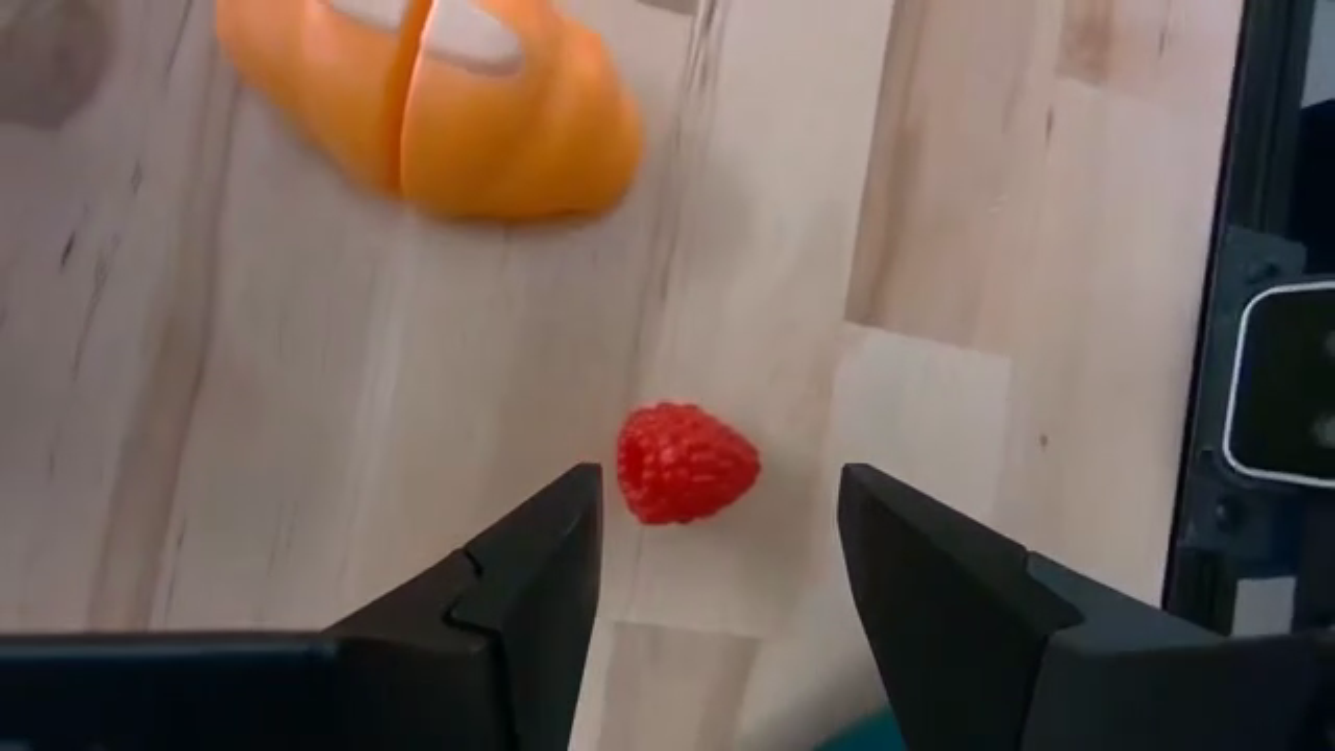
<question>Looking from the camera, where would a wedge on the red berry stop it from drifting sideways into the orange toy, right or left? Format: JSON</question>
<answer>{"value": "left"}</answer>
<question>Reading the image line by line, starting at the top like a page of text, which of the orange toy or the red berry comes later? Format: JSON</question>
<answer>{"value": "the red berry"}</answer>
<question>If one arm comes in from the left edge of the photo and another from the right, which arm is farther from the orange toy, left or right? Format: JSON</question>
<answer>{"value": "right"}</answer>
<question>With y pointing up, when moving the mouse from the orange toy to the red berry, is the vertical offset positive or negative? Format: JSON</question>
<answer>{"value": "negative"}</answer>
